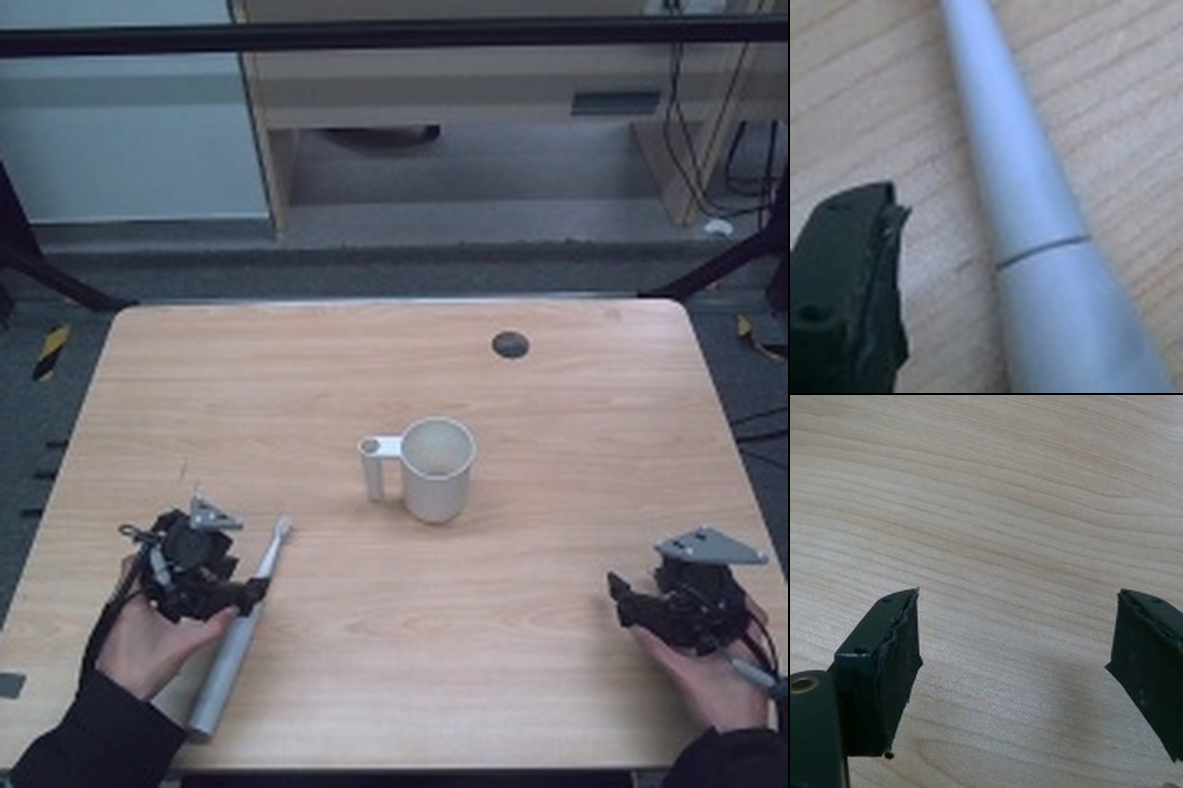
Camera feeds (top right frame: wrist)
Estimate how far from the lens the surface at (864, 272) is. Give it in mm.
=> ~83 mm
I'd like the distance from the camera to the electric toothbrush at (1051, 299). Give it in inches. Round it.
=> ~4 in
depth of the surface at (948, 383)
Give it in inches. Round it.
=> ~5 in
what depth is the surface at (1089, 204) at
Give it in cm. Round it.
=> ~14 cm
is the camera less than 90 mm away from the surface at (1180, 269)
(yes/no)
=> No
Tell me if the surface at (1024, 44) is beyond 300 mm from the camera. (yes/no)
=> No
